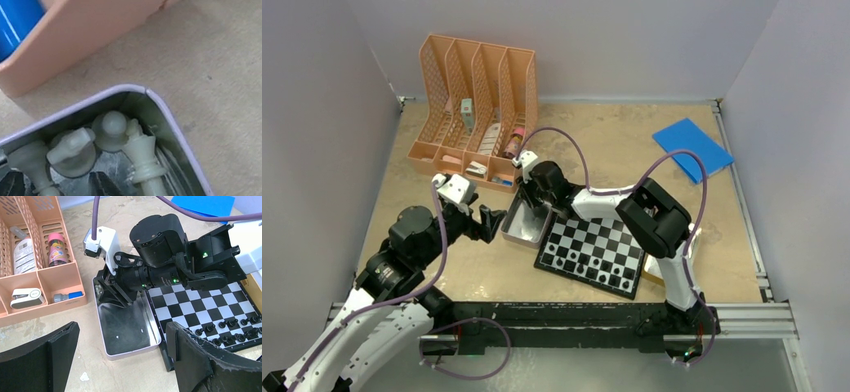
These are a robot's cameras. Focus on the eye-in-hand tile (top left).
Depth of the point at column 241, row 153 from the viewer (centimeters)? 17.4
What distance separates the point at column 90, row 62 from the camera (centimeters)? 17.4
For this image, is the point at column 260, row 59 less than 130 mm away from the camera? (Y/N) N
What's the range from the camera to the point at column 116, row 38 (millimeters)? 176
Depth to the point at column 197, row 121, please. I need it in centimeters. 17.4
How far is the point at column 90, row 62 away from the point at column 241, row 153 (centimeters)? 6.9
